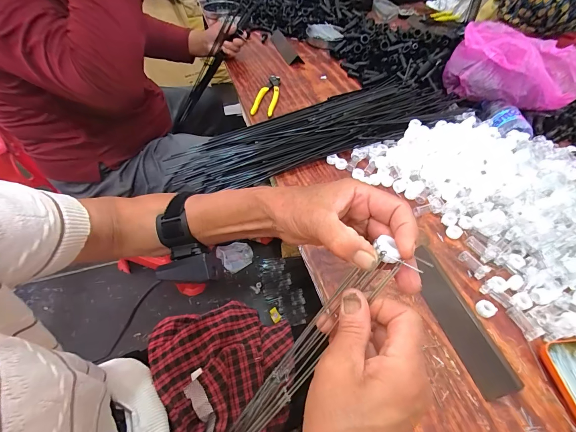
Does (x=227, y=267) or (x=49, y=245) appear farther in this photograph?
(x=227, y=267)

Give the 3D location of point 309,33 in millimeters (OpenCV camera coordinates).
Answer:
(69, -588, 948)

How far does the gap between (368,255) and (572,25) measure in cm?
144.1

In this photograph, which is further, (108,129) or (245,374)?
(108,129)

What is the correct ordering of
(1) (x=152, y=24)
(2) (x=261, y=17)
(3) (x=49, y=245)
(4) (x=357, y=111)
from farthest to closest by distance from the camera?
1. (2) (x=261, y=17)
2. (1) (x=152, y=24)
3. (4) (x=357, y=111)
4. (3) (x=49, y=245)

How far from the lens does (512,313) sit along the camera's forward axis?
38.4cm

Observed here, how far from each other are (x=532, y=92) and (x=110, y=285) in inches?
57.36

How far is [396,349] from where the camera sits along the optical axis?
0.19 m

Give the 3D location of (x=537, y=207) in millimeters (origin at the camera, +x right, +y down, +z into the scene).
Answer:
(396, -13, 463)

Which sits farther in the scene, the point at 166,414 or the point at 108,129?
the point at 108,129

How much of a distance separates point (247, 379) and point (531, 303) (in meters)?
0.42

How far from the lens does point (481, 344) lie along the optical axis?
1.173ft

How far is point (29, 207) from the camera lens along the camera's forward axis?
0.24 meters

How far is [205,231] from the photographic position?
1.045ft

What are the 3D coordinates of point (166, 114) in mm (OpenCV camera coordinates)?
(-338, -283, 820)

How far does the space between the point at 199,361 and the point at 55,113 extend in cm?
56.0

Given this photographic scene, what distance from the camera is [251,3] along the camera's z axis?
3.419ft

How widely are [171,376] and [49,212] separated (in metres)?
0.30

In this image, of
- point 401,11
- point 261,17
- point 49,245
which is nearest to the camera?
point 49,245

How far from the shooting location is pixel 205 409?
411 mm

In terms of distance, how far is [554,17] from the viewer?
0.91 m

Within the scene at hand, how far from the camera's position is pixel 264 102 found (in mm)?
722

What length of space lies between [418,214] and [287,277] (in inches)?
26.80
